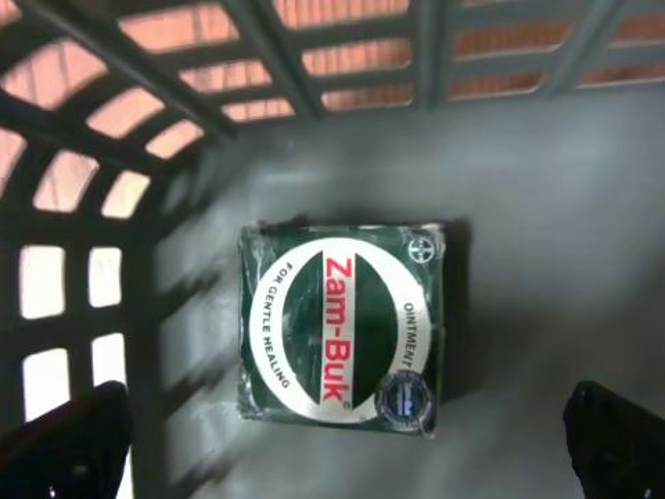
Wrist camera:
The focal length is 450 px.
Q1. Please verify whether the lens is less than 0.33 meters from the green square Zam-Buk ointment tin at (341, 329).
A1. yes

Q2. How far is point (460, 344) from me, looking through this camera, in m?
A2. 0.152 meters

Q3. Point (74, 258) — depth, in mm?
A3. 135 millimeters

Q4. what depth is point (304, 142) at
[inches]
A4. 6.0 inches

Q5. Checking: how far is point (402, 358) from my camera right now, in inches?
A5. 5.2 inches

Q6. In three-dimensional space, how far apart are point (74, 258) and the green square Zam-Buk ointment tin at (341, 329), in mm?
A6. 82 millimeters

